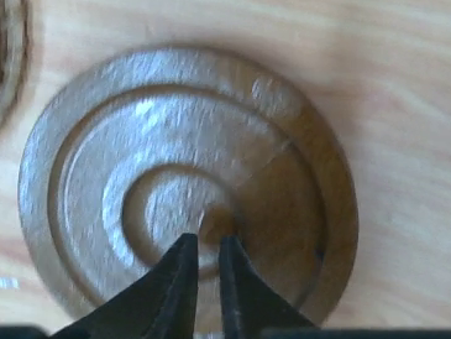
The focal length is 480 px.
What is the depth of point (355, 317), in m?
0.16
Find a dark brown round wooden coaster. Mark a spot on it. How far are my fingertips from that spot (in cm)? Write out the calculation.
Where the fingertips would meet: pixel (207, 248), depth ≈ 14.9 cm
Dark brown round wooden coaster: pixel (171, 141), depth ≈ 14.3 cm
Ahead = object depth - fingertip depth = 14.3 - 14.9 = -0.6 cm
Right of the fingertips ≈ -1.1 cm
Down from the fingertips ≈ -3.2 cm
Straight-line distance = √(ahead² + right² + down²) = √((-0.6)² + (-1.1)² + (-3.2)²) = 3.4 cm
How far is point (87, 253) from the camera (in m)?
0.16
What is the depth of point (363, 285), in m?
0.15
